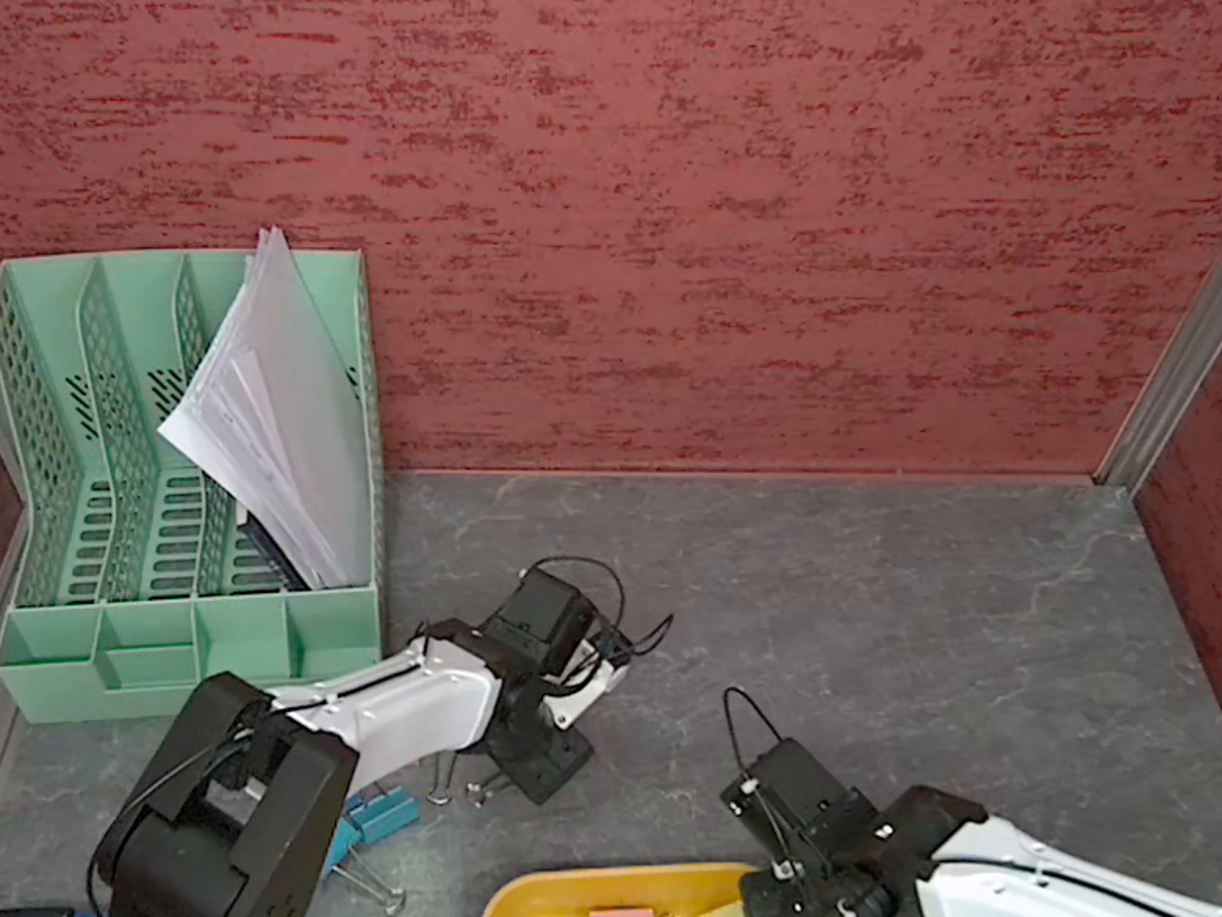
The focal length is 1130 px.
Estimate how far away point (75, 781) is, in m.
1.000
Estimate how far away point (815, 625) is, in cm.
111.5
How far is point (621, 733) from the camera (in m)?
1.036
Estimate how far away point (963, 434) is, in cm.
122.6
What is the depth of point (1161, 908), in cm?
51.8
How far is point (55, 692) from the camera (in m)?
0.997
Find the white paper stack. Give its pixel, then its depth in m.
(277, 396), 0.950 m
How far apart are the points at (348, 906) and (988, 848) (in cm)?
52.5
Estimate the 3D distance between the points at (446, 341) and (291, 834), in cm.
69.2
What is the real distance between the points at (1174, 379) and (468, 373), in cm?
71.2
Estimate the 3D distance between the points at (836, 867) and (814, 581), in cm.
54.3
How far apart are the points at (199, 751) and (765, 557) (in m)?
0.741
